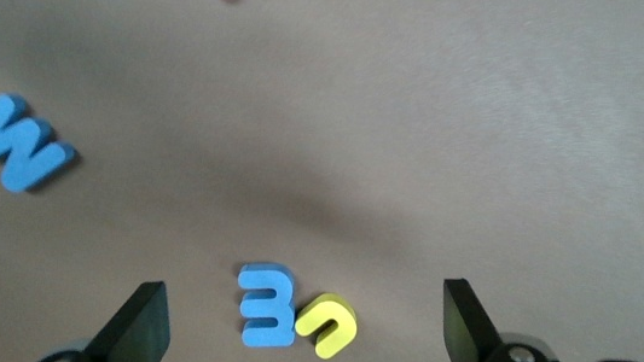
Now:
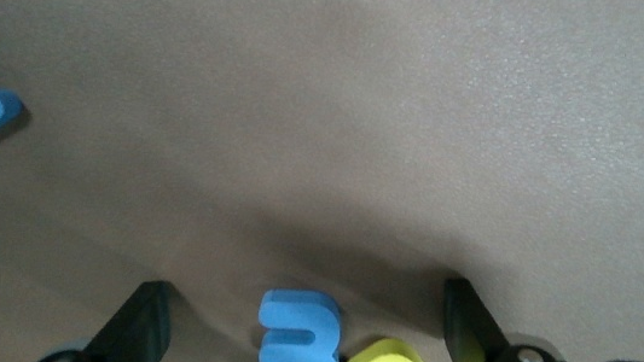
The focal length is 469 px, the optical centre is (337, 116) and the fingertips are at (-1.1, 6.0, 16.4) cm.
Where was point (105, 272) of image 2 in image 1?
[135, 259]
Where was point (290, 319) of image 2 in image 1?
[260, 282]
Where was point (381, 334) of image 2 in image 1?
[322, 291]
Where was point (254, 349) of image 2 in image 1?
[236, 304]
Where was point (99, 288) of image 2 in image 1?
[131, 271]
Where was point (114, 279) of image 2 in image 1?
[141, 264]
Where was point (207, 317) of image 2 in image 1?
[205, 284]
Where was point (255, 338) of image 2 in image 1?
[237, 297]
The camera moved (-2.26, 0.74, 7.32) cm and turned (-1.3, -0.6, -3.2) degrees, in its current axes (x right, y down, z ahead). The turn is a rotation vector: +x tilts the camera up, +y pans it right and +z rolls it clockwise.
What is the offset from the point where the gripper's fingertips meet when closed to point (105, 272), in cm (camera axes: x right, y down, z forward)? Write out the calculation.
Match in image 1: (135, 259)
Lens distortion: small
Without the rotation = (135, 259) rotated by (1.3, 0.6, 3.2) degrees = (135, 236)
Disparity in y = 236 - 272 = -36 px
Pixels from centre = 236 - 116 = 120 px
Depth = (focal length * move down - pixels from centre * move ahead) / disparity = (469 * 0.74 - 120 * 7.32) / (-36) = (347.06 - 878.4) / (-36) = -531.34 / (-36) = 14.8 cm
Right of the camera = (x - centre x) * depth / focal length = (105 - 337) * 14.8 / 469 = -7.3 cm
Down from the camera = (y - centre y) * depth / focal length = (272 - 116) * 14.8 / 469 = 4.9 cm
From the fingertips = (right, down, depth) - fingertips = (-7.3, 4.9, 14.8) - (-1.1, 6.0, 16.4) = (-6.2, -1.1, -1.6) cm
Between the fingers? no
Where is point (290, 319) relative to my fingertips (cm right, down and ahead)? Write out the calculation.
Match in image 1: (260, 282)
Lens distortion: small
Without the rotation = (260, 282) rotated by (1.3, 0.6, 3.2) degrees = (257, 265)
Disparity in y = 265 - 319 = -54 px
Pixels from centre = 265 - 116 = 149 px
Depth = (focal length * move down - pixels from centre * move ahead) / disparity = (469 * 0.74 - 149 * 7.32) / (-54) = (347.06 - 1090.68) / (-54) = -743.62 / (-54) = 13.8 cm
Right of the camera = (x - centre x) * depth / focal length = (290 - 337) * 13.8 / 469 = -1.4 cm
Down from the camera = (y - centre y) * depth / focal length = (319 - 116) * 13.8 / 469 = 6.0 cm
From the fingertips = (right, down, depth) - fingertips = (-1.4, 6.0, 13.8) - (-1.1, 6.0, 16.4) = (-0.3, 0.0, -2.6) cm
Between the fingers? maybe
